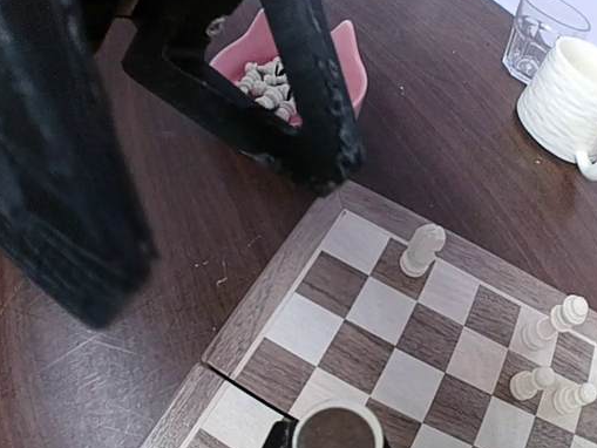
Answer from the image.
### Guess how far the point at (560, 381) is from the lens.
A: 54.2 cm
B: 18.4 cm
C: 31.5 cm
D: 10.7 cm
B

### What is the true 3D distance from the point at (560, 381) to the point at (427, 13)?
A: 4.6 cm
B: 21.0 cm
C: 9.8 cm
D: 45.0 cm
D

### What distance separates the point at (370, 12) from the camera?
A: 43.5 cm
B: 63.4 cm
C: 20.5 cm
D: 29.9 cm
A

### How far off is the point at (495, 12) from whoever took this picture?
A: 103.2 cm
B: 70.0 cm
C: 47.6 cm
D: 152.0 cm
C

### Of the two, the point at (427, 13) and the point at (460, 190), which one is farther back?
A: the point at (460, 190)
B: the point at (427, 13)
B

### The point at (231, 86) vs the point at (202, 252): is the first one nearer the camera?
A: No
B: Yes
B

